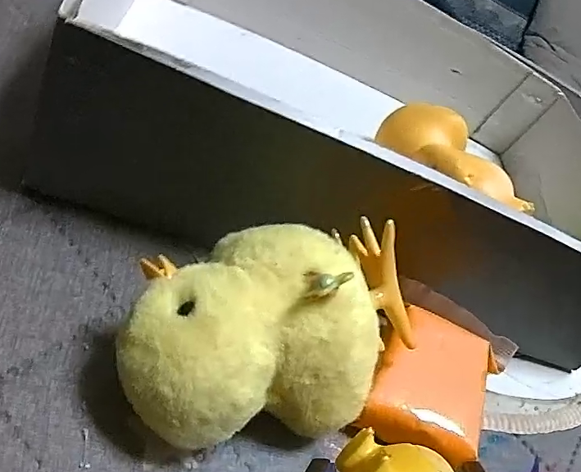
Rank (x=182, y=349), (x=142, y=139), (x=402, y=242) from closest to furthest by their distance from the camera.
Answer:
1. (x=182, y=349)
2. (x=142, y=139)
3. (x=402, y=242)

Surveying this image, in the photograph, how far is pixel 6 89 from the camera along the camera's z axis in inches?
9.60

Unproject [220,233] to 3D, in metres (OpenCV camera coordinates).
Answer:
(-0.025, -0.001, 0.222)

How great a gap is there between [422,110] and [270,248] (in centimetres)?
16.5

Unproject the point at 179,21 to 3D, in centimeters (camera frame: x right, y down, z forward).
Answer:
(-6.7, -12.3, 33.1)

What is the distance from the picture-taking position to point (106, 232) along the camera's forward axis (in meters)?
0.216

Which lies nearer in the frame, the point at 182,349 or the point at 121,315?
the point at 182,349

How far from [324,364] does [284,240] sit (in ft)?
0.118

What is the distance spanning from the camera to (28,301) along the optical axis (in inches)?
7.19

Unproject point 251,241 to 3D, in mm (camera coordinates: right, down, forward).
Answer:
(-11, 1, 169)

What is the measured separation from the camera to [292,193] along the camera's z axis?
206mm

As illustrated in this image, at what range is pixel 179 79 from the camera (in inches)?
6.92

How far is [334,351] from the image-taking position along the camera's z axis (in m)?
0.166

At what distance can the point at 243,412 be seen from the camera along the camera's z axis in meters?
0.159

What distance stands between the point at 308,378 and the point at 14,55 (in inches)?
8.32

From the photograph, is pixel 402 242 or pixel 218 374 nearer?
pixel 218 374

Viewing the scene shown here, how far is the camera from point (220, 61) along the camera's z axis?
0.324m

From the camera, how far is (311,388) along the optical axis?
170 mm

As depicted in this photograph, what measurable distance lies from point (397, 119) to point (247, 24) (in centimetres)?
12.0

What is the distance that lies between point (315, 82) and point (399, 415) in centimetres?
22.3

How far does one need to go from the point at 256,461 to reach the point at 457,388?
7.6 centimetres

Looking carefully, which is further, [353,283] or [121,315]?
[121,315]

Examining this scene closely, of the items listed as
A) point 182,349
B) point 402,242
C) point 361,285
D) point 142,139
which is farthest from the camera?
point 402,242
